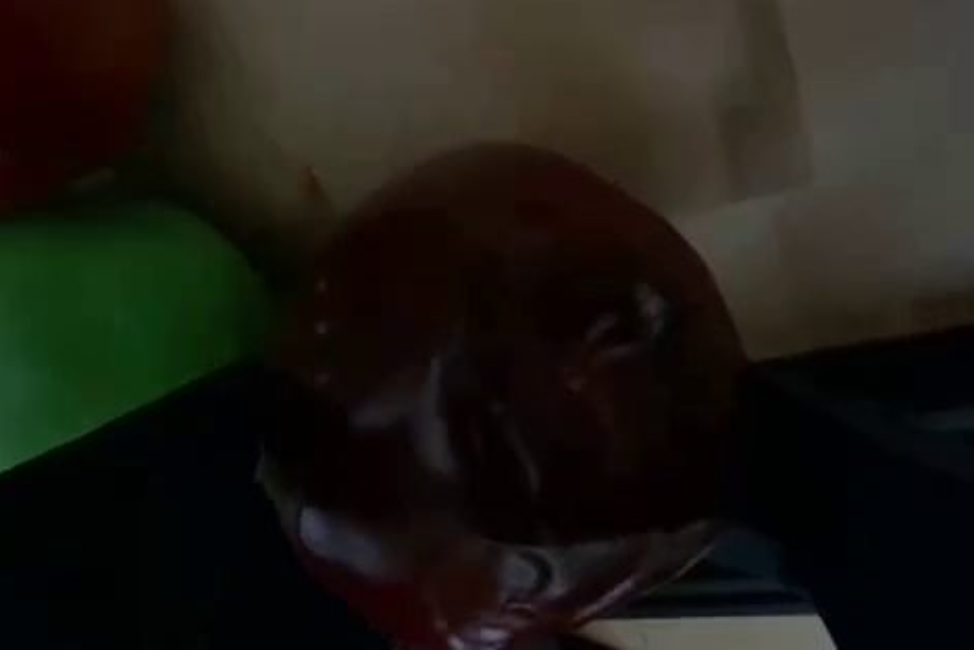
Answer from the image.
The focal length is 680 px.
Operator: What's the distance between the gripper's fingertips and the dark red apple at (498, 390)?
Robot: Approx. 1.0 inches.
